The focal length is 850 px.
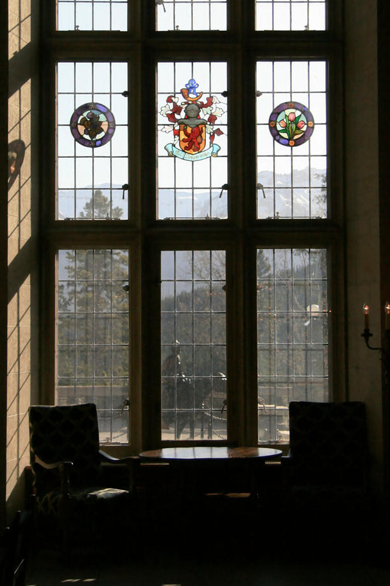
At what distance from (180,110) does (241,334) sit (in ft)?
6.79

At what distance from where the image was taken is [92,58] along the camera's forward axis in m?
7.53

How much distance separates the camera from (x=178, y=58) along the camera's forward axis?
298 inches

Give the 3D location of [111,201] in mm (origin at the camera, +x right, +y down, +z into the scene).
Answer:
(-743, -815, 7581)

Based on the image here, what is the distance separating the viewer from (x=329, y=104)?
7539mm

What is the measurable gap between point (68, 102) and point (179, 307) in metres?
2.08

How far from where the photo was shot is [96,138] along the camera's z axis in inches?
296

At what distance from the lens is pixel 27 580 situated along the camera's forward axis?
6.00 m

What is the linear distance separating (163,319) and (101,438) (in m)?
1.16

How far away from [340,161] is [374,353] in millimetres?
1803

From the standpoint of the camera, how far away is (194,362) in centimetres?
752

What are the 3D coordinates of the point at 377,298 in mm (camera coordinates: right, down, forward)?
(1446, 46, 6714)

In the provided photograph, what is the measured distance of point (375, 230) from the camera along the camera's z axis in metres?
6.72

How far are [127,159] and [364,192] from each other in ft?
6.94

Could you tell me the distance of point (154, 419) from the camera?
24.6ft

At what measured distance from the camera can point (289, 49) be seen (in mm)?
7501

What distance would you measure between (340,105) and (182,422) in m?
3.14

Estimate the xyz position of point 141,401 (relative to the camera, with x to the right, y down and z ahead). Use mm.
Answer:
(-462, 934, 7421)
